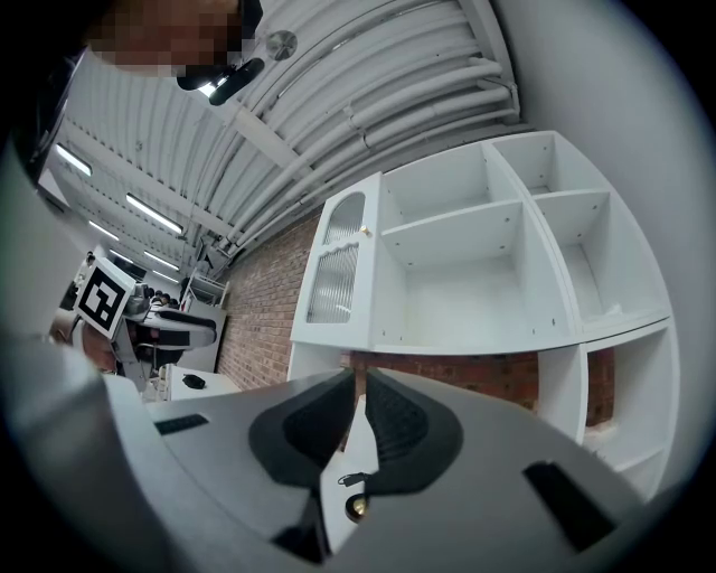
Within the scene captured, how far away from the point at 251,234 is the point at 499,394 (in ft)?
9.041

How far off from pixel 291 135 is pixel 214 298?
3406 mm

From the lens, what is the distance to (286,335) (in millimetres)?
1089

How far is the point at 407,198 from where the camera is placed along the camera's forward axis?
682 mm

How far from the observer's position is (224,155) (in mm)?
1326

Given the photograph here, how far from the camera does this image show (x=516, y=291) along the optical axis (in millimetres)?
418

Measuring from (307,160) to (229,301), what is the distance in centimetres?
234.1

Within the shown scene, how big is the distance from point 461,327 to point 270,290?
1552mm

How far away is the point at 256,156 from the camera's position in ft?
4.574

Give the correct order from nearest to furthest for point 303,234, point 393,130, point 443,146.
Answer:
1. point 393,130
2. point 443,146
3. point 303,234

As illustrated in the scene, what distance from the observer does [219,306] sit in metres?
2.293

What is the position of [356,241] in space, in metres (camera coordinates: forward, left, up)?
(0.512, 0.013, 0.137)

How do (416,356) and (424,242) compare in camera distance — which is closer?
(424,242)

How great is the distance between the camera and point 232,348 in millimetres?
1615

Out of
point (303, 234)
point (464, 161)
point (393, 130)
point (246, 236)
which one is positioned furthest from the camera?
point (246, 236)

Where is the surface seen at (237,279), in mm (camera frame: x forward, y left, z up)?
(2385, 1997, 101)

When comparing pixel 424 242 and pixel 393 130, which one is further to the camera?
pixel 393 130

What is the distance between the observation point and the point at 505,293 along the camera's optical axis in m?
0.437

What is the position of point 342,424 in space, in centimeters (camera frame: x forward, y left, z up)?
(9.1, 1.1, -9.1)

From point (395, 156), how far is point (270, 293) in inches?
62.57

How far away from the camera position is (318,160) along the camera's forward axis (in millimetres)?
1362

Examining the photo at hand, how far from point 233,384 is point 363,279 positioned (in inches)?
72.47

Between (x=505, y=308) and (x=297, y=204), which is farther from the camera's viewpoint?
(x=297, y=204)
